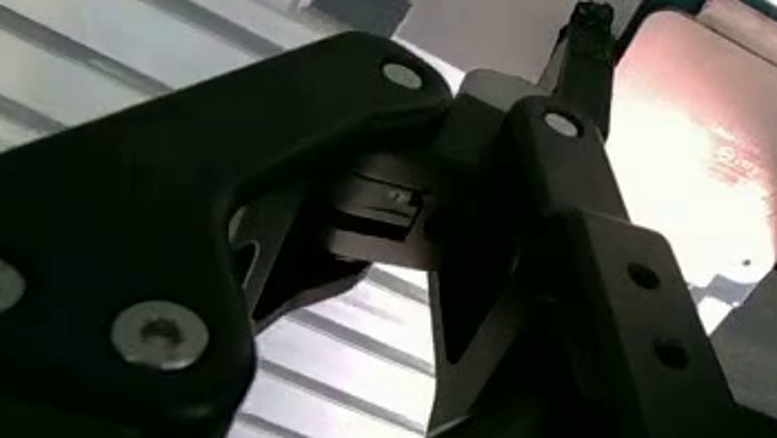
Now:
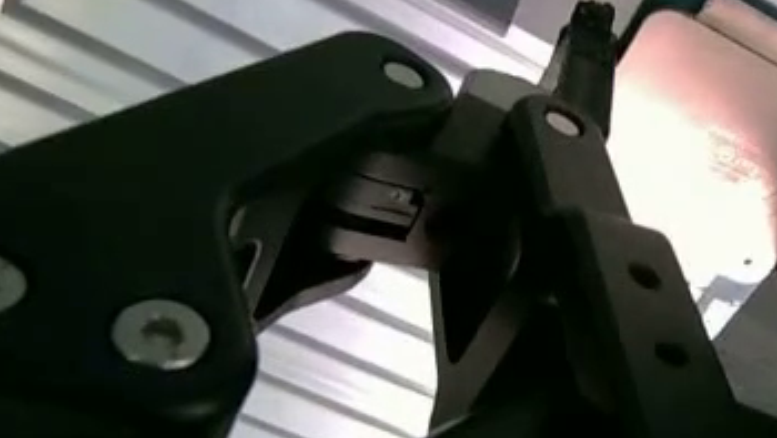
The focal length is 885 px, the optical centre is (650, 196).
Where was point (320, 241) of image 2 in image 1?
on the gripper
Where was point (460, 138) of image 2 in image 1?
on the gripper
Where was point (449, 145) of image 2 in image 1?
on the gripper
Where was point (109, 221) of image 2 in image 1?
on the gripper
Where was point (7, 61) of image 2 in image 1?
out of view
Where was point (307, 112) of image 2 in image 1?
on the gripper
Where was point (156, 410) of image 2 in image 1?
on the gripper
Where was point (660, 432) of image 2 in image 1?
on the gripper
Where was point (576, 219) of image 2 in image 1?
on the gripper
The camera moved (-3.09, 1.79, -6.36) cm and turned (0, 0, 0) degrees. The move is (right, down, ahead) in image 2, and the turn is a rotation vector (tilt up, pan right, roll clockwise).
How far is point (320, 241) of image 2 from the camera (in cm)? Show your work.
In image 1: it moves with the camera, so can't triangulate
Depth by eye ≈ 10.1 cm
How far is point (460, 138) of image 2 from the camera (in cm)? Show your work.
In image 1: it moves with the camera, so can't triangulate
Depth by eye ≈ 10.6 cm
